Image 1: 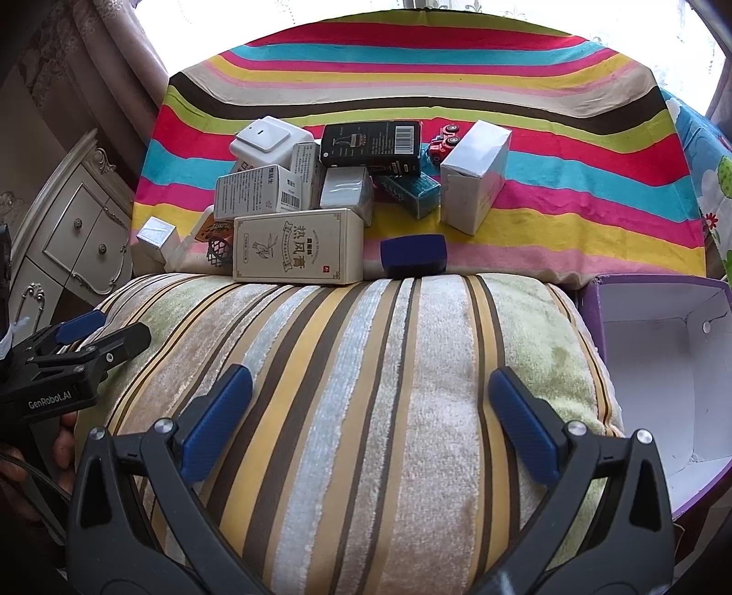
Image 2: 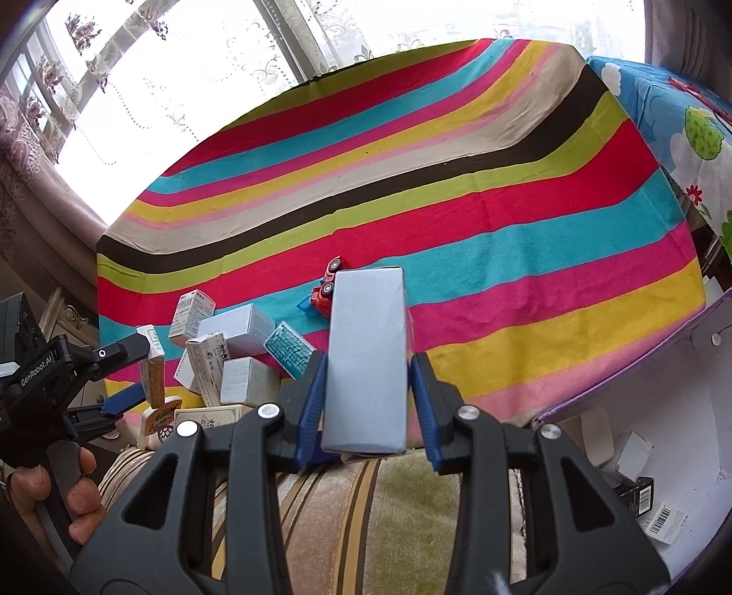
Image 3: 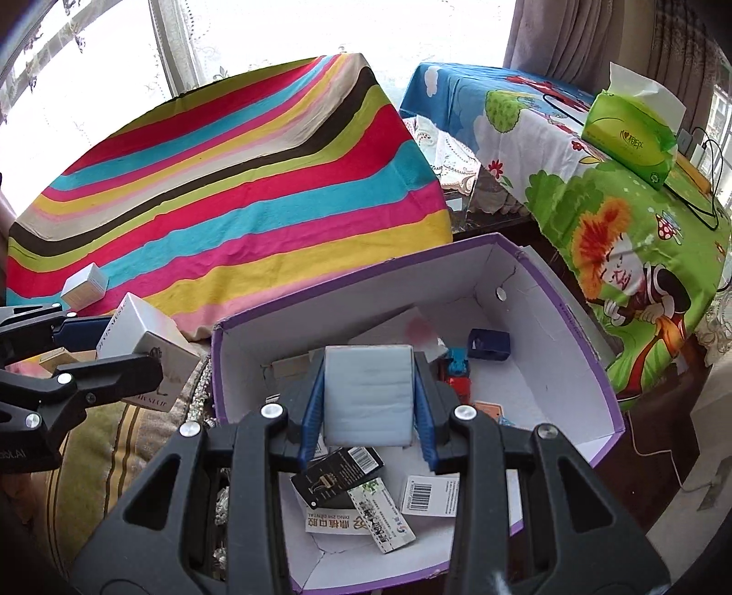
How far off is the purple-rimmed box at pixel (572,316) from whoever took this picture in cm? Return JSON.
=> {"result_cm": 20.4}
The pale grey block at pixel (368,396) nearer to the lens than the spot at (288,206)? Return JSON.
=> {"result": true}
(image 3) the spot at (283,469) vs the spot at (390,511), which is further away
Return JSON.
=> {"result": "spot at (390,511)"}
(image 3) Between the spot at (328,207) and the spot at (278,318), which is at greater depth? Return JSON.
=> {"result": "spot at (328,207)"}
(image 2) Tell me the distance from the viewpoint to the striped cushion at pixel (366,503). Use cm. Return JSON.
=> {"result_cm": 12.7}
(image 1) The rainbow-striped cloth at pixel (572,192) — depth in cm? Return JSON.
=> {"result_cm": 23.6}
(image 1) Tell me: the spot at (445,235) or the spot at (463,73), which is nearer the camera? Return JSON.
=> {"result": "spot at (445,235)"}
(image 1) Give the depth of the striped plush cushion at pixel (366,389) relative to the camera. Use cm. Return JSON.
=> {"result_cm": 10.3}
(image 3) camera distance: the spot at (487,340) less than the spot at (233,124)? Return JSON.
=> {"result": true}
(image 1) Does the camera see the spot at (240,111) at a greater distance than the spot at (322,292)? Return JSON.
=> {"result": true}
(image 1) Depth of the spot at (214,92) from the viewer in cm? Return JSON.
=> {"result_cm": 39.2}
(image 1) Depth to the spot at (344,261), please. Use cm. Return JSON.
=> {"result_cm": 18.3}
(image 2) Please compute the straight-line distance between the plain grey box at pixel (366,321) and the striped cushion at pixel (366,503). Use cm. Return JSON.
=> {"result_cm": 11.2}
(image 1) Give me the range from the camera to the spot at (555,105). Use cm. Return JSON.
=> {"result_cm": 33.5}
